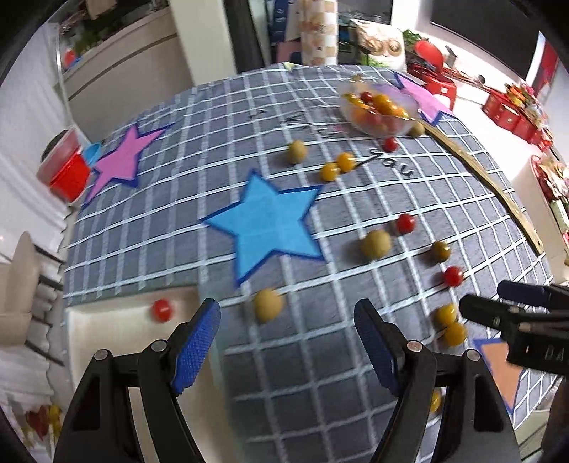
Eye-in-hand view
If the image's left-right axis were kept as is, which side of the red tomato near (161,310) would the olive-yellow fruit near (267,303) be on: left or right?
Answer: right
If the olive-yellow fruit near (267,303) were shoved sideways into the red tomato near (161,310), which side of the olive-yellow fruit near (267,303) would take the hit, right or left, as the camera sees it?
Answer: left
